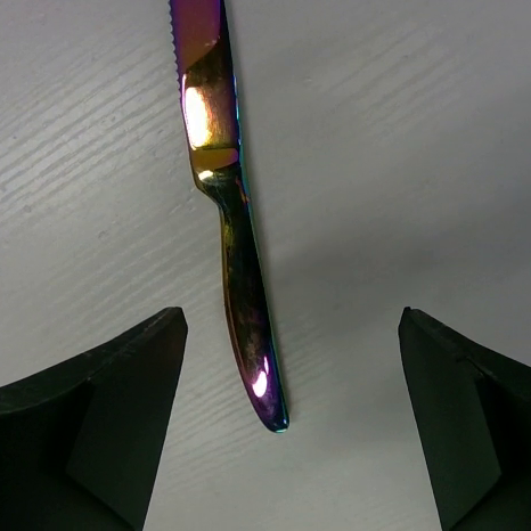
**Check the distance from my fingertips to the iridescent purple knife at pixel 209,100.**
About 8 centimetres

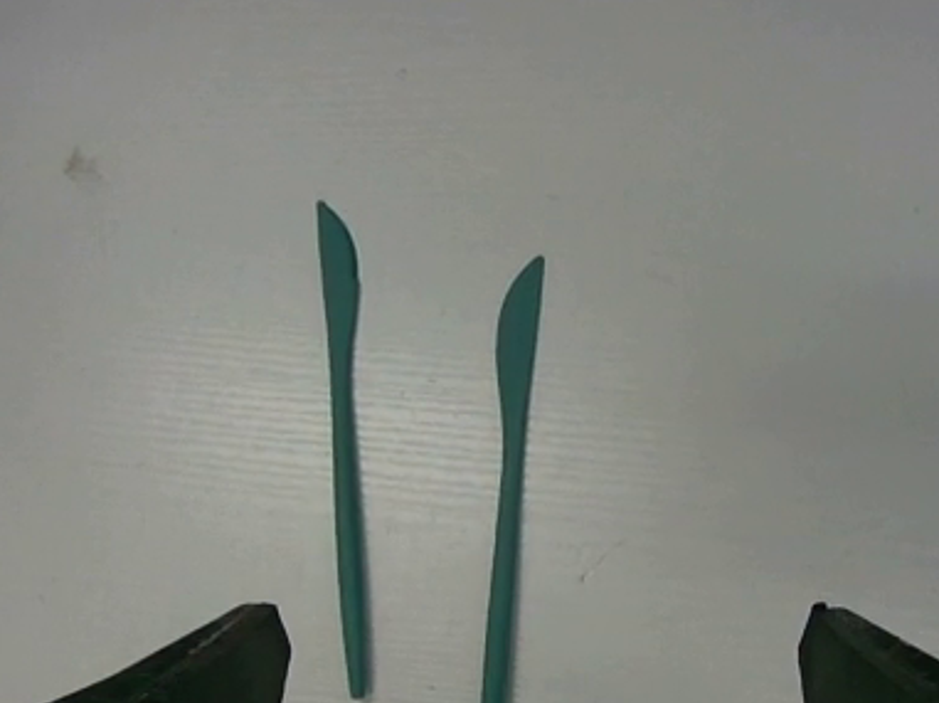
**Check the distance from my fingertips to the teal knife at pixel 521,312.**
About 22 centimetres

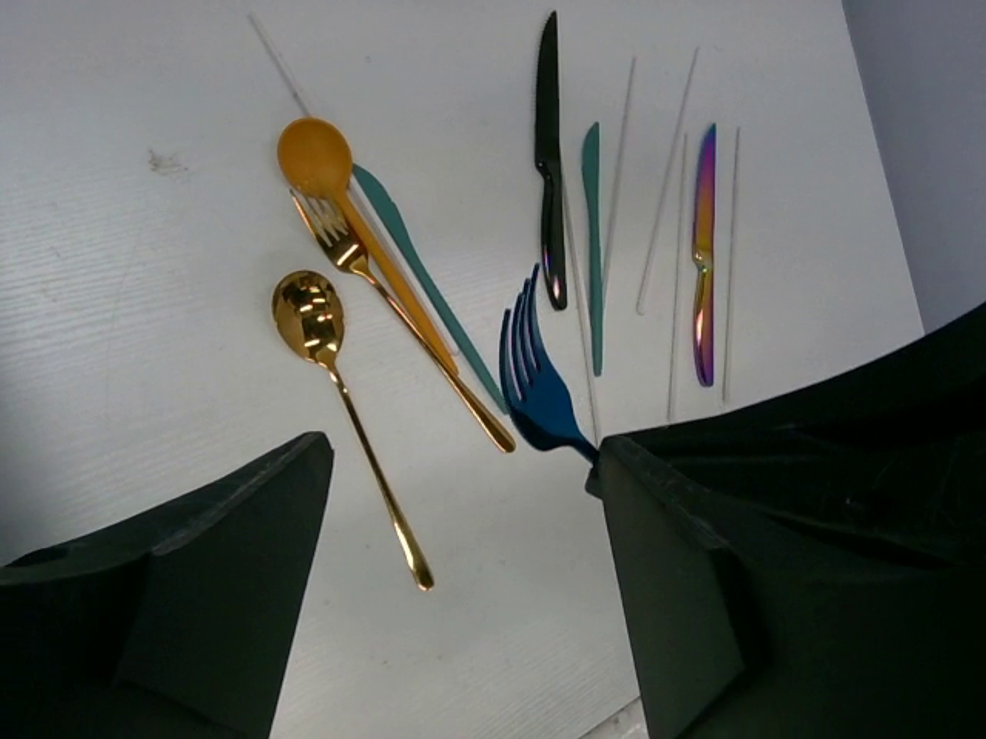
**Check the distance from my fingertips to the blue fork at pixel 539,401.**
About 3 centimetres

